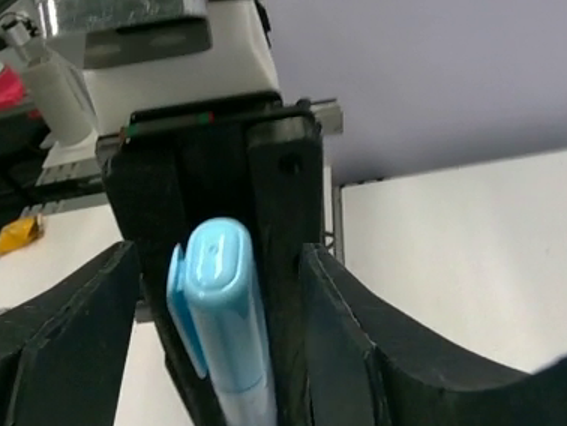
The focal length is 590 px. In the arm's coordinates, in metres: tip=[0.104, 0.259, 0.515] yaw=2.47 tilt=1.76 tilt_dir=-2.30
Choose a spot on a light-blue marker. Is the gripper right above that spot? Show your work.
Light-blue marker: at (215, 302)
Where the gripper would land: (267, 369)
Gap right in the picture ≈ 0.005 m (as if seen from straight overhead; perspective puts the point's pixel left of the landing spot)
Gap up in the picture ≈ -0.028 m (as if seen from straight overhead; perspective puts the point's pixel above the landing spot)
Picture right, in the arm's axes = (cos(yaw), sin(yaw)) = (cos(2.47), sin(2.47)) = (-0.783, 0.622)
Picture up, in the arm's axes = (-sin(yaw), cos(yaw)) = (-0.622, -0.783)
Move = gap right × picture right + gap up × picture up = 0.005 × (-0.783, 0.622) + (-0.028) × (-0.622, -0.783) = (0.014, 0.025) m
Goal = tip + move = (0.104, 0.259) + (0.014, 0.025) = (0.118, 0.284) m
Distance to move = √(0.014² + 0.025²) = 0.029 m
Lined up (within 0.02 m)? 0.029 ≥ 0.02, so no
